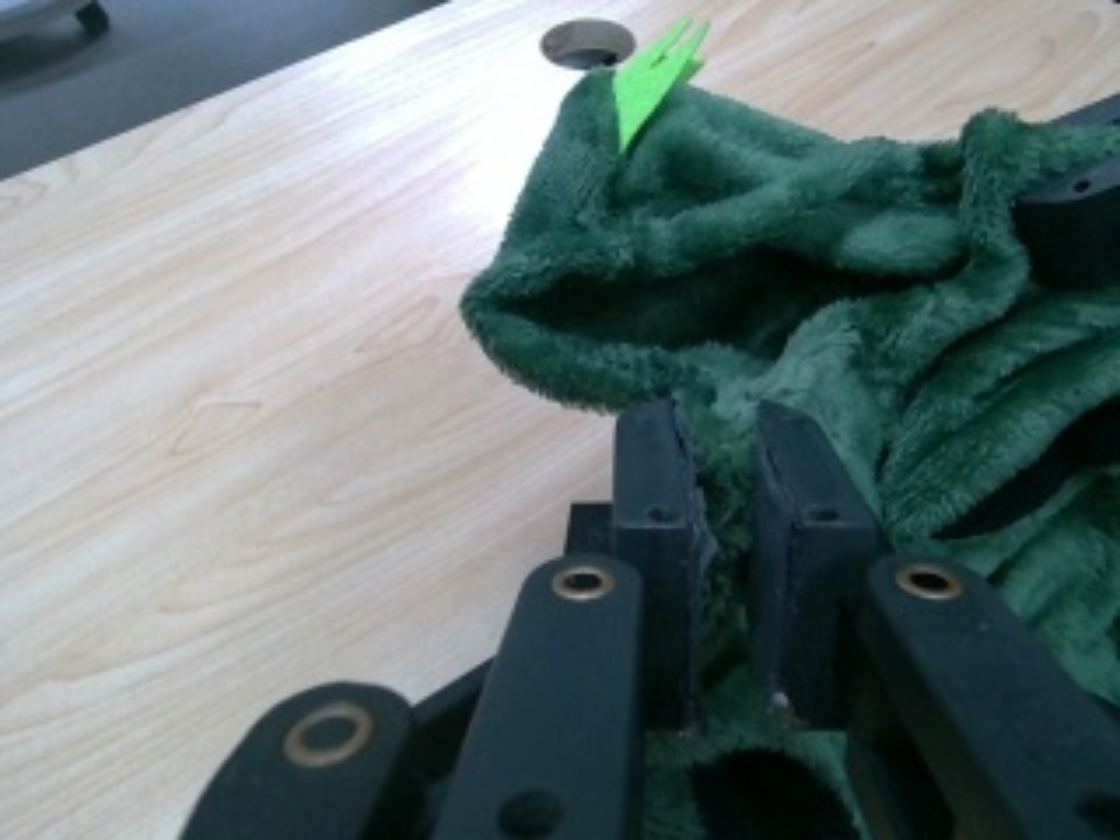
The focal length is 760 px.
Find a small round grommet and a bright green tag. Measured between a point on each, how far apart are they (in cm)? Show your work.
Small round grommet: at (586, 40), depth ≈ 39.5 cm
Bright green tag: at (652, 71), depth ≈ 14.2 cm
Gap across the image ≈ 13.6 cm
Depth gap = 39.5 − 14.2 = 25.3 cm
Distance = √(gap across the image² + depth gap²) = √(13.6² + 25.3²) = 28.7 cm
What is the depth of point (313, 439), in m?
0.26
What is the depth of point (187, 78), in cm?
131.1
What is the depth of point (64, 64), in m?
1.33
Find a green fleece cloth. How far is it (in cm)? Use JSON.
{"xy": [869, 330], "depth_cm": 12.4}
